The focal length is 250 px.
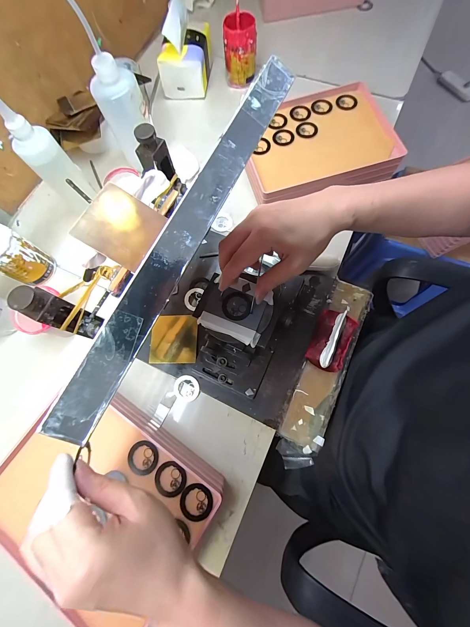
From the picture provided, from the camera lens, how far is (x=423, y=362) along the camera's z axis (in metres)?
0.253

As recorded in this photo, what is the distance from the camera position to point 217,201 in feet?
0.415

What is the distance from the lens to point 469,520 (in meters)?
0.174

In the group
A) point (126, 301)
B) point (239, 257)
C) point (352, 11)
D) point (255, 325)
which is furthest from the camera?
point (352, 11)

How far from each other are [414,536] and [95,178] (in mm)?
722

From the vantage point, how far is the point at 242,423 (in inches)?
14.00

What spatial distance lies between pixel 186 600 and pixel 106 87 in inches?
23.56

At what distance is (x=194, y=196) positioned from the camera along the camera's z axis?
0.399ft

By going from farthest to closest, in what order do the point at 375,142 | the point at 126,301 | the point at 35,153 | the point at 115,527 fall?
1. the point at 375,142
2. the point at 35,153
3. the point at 115,527
4. the point at 126,301

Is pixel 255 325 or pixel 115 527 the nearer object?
pixel 115 527

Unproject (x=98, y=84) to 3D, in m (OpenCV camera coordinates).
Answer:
(-0.199, -0.333, 0.363)

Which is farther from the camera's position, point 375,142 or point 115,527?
point 375,142

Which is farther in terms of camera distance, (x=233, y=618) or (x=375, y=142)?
(x=375, y=142)

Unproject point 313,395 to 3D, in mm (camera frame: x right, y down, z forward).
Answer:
(111, 117, 353)

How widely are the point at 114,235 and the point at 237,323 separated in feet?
0.544

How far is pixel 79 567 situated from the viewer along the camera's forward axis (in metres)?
0.163

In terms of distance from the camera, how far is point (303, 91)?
55.6 centimetres

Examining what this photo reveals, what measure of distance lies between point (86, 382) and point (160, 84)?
2.220ft

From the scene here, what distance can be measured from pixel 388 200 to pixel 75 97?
1.989ft

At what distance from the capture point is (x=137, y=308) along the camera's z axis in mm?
109

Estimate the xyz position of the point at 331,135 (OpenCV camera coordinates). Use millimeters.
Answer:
(168, -312, 434)

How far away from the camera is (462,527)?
17.8 cm

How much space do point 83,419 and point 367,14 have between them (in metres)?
0.988
